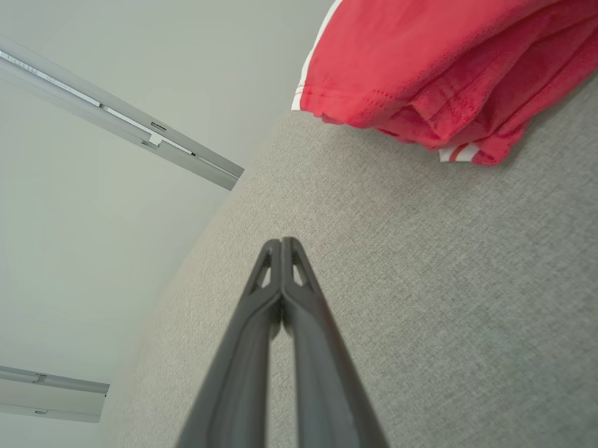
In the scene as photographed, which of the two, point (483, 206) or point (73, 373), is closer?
point (483, 206)

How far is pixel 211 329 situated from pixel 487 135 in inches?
11.14

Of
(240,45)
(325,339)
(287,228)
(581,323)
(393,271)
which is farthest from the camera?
(240,45)

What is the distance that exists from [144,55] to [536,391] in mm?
747

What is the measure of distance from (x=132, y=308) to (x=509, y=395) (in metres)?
1.070

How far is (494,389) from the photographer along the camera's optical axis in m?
0.130

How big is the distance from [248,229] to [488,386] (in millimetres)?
251

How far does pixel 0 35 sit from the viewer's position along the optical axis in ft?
1.641

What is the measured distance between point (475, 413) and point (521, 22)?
15.9 centimetres

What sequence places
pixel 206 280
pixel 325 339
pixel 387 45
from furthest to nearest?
1. pixel 206 280
2. pixel 387 45
3. pixel 325 339

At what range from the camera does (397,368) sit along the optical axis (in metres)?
0.160

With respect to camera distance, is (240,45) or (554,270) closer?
(554,270)

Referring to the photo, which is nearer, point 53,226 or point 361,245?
point 361,245

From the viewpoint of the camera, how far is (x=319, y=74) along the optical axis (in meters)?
0.201

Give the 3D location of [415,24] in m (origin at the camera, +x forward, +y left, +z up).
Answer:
(0.148, -0.055, 0.094)

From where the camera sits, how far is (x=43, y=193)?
2.206 ft

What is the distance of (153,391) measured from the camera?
1.246 ft

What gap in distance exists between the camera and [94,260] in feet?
2.696

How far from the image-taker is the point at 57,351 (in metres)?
0.972

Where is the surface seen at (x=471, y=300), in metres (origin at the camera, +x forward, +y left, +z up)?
(0.146, -0.078, -0.035)

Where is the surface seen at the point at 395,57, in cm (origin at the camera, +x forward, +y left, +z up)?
(14.2, -4.3, 7.5)

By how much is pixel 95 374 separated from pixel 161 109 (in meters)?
1.047

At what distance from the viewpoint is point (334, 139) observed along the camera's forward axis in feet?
0.899
